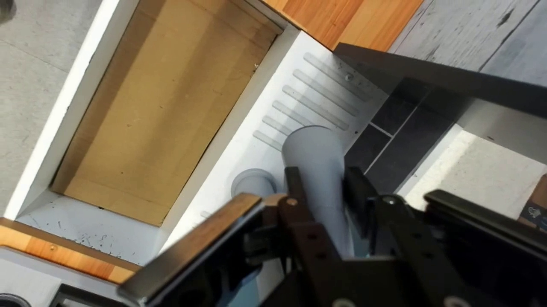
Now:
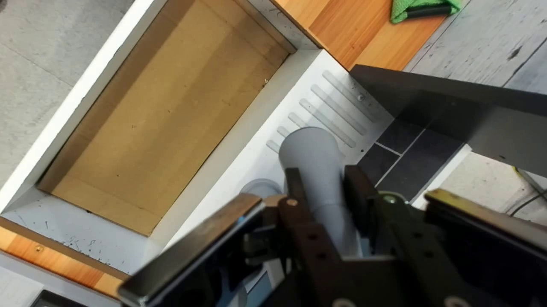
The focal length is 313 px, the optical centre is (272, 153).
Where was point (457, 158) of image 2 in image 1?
[448, 137]
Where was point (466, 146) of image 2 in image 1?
[456, 125]
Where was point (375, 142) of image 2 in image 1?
[369, 122]
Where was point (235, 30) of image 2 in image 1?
[216, 17]
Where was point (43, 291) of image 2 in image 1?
[62, 284]
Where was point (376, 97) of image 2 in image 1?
[365, 75]
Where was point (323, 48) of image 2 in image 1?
[301, 30]
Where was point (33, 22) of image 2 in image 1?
[43, 24]
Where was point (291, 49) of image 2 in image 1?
[277, 30]
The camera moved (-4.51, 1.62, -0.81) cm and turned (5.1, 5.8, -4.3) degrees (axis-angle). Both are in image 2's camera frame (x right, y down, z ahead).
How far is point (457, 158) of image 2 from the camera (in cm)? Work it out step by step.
Match in image 1: (448, 137)
Lens distortion: small
With the camera's turn undone = (448, 137) rotated by (-5.1, -5.8, 4.3) degrees = (408, 176)
Parallax in x = 408 - 457 = -49 px
Pixels from centre = 408 - 272 = 136 px
Depth = (focal length * move right - pixels from centre * move ahead) / parallax = (313 * (-4.51) - 136 * (-0.81)) / (-49) = (-1411.63 - (-110.16)) / (-49) = -1301.47 / (-49) = 26.6 cm
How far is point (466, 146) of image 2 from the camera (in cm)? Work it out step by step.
Match in image 1: (456, 125)
Lens distortion: small
With the camera's turn undone = (456, 125) rotated by (-5.1, -5.8, 4.3) degrees = (416, 166)
Parallax in x = 416 - 466 = -50 px
Pixels from centre = 416 - 272 = 144 px
Depth = (focal length * move right - pixels from centre * move ahead) / parallax = (313 * (-4.51) - 144 * (-0.81)) / (-50) = (-1411.63 - (-116.64)) / (-50) = -1294.99 / (-50) = 25.9 cm
